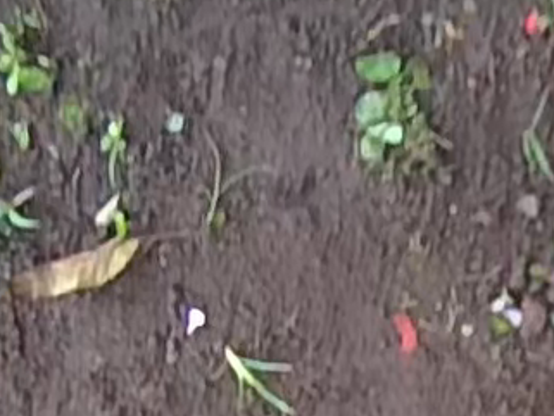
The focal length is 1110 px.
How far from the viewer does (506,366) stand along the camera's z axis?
0.517 m

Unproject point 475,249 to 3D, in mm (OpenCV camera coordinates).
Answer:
(89, 19, 510)

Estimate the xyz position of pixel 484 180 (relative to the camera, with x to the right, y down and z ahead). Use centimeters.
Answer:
(9.3, -1.2, 51.4)

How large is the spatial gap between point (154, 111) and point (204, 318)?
0.313 ft

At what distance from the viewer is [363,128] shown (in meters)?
0.507

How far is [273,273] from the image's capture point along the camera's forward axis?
0.501 metres

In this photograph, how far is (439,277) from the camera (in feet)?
1.672

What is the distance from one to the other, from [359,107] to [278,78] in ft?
0.127

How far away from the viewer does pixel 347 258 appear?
0.506m

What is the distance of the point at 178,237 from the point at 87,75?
0.082 metres

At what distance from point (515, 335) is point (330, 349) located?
0.280ft

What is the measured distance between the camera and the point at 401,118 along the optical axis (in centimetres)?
50.5

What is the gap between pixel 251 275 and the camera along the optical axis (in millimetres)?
500

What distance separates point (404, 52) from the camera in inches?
19.97

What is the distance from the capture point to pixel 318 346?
1.647ft

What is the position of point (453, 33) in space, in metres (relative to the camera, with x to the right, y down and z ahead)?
(0.078, -0.077, 0.513)

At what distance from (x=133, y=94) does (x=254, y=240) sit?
85mm

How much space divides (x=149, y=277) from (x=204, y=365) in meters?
0.047
